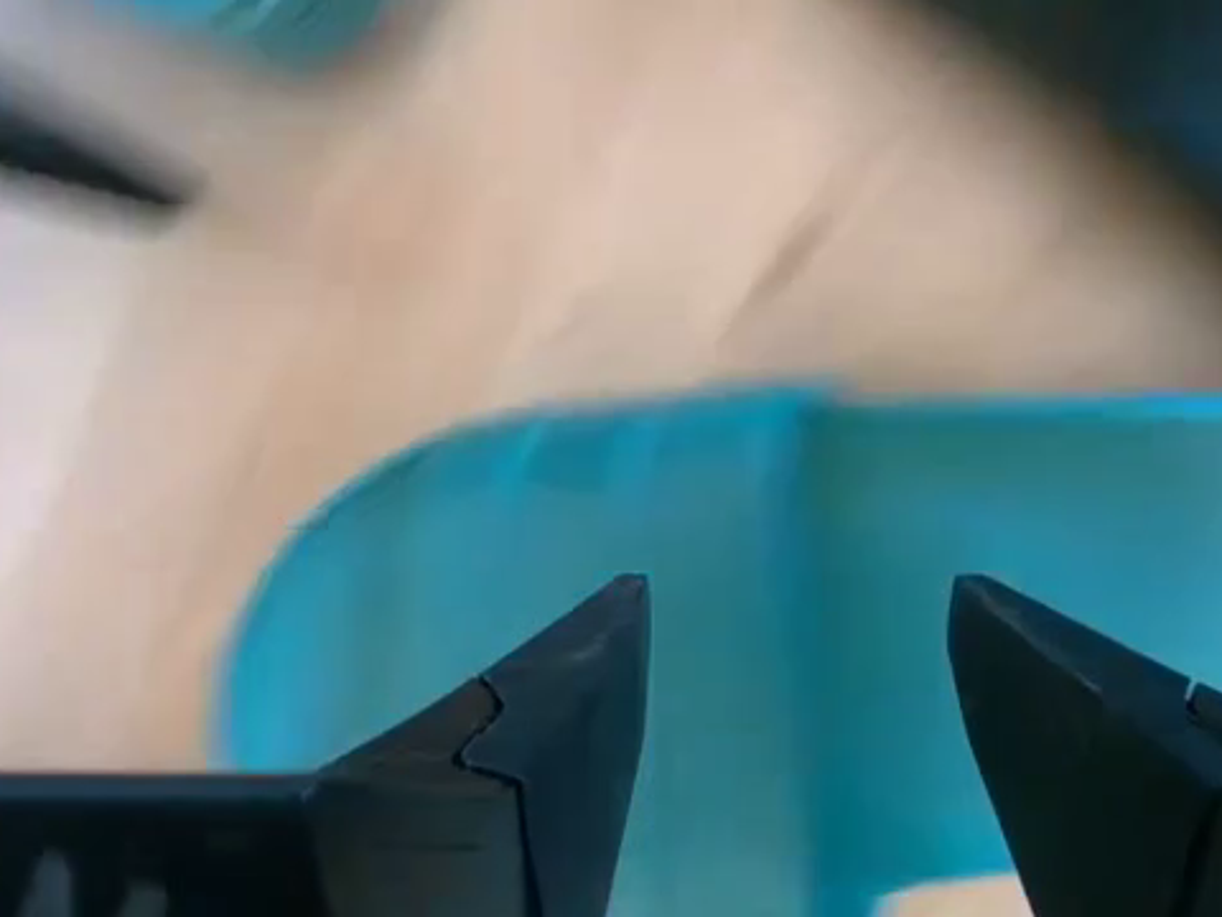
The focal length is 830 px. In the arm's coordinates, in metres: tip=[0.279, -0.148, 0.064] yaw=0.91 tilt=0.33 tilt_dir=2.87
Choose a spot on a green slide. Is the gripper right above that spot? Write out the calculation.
Green slide: at (902, 510)
Where the gripper would land: (790, 545)
Offset right in the picture: about 0.022 m
Offset up in the picture: about 0.007 m
Picture right, in the arm's axes = (cos(yaw), sin(yaw)) = (cos(0.91), sin(0.91)) = (0.614, 0.790)
Picture up, in the arm's axes = (-sin(yaw), cos(yaw)) = (-0.790, 0.614)
Move = offset right * picture right + offset up * picture up = 0.022 * (0.614, 0.790) + 0.007 * (-0.790, 0.614) = (0.008, 0.022) m
New position = tip + move = (0.279, -0.148) + (0.008, 0.022) = (0.287, -0.126) m
Length of the move = sqrt(0.008^2 + 0.022^2) = 0.023 m
Lined up (within 0.02 m)? 0.023 >= 0.02, so no
